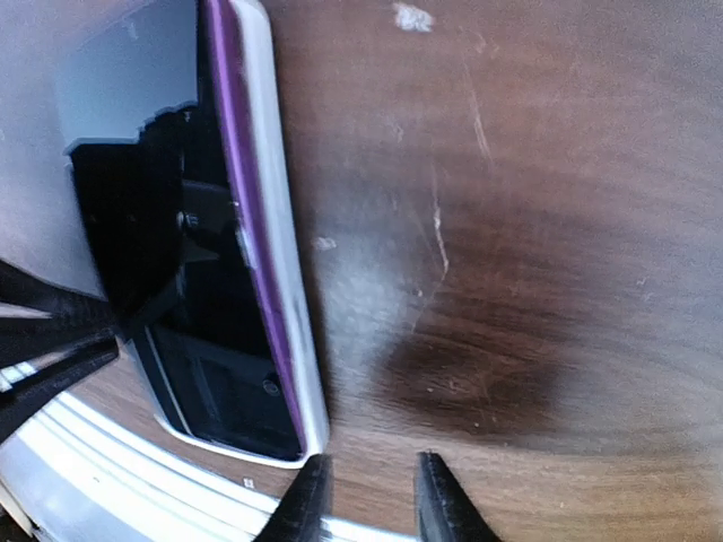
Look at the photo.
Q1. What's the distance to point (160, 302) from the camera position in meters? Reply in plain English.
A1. Point (160, 302) sits 0.111 m from the camera.

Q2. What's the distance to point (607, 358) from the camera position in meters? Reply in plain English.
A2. Point (607, 358) is at a depth of 0.093 m.

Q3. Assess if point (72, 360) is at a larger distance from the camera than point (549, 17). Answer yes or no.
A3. yes

